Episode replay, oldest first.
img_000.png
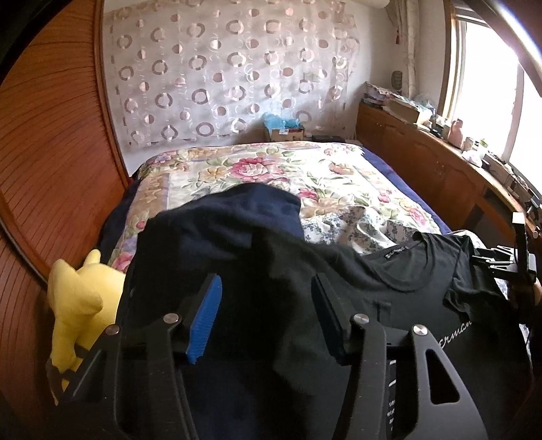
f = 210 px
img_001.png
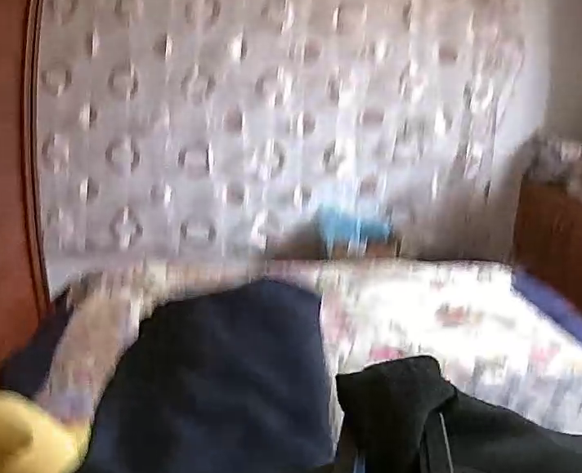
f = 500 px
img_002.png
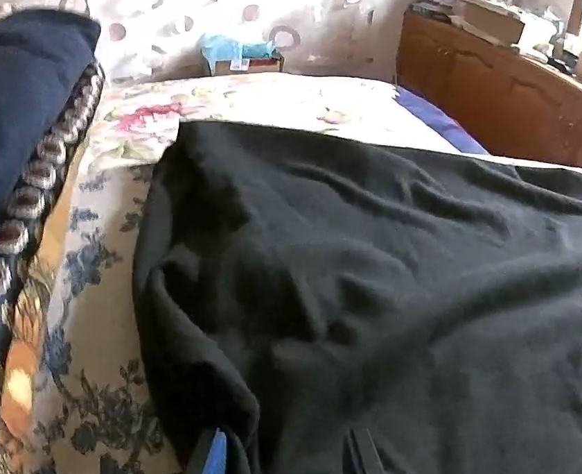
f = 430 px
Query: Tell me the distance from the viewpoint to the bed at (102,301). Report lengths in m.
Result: 0.166 metres.
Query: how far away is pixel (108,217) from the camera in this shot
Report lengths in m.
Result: 0.216 metres.
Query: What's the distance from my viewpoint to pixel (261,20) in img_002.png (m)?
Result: 1.783 metres.
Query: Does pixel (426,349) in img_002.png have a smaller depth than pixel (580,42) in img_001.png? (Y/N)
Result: Y.
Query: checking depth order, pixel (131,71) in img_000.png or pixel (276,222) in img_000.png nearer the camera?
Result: Pixel (276,222) in img_000.png.
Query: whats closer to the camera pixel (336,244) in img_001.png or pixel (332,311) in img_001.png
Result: Pixel (332,311) in img_001.png.
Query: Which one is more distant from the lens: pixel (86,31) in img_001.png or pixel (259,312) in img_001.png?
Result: Pixel (86,31) in img_001.png.
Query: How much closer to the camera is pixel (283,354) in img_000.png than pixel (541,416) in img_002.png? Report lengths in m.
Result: 0.026 metres.
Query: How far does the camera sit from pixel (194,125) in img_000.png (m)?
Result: 1.559 metres.
